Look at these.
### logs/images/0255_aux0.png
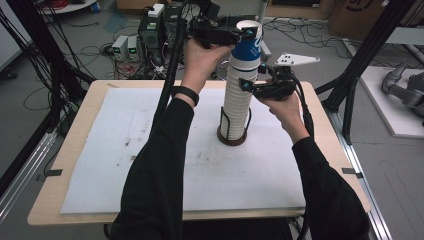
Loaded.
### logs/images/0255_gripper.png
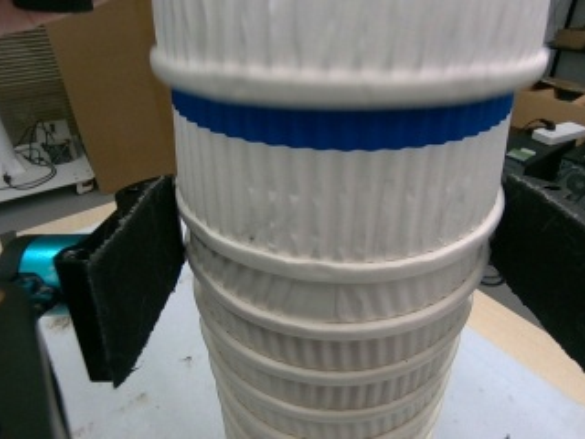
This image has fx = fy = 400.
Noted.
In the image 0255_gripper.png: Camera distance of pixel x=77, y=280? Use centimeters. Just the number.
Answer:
6.5
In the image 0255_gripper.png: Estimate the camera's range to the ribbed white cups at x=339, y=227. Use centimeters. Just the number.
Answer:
6.0
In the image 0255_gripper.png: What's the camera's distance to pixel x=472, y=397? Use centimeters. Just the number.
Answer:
33.9
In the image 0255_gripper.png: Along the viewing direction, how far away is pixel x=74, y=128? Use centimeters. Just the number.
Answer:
210.9
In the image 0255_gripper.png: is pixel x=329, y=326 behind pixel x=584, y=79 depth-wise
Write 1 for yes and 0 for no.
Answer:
0
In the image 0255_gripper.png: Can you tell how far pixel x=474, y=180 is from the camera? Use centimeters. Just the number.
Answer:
6.4
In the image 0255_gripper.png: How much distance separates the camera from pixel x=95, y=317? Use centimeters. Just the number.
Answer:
6.7
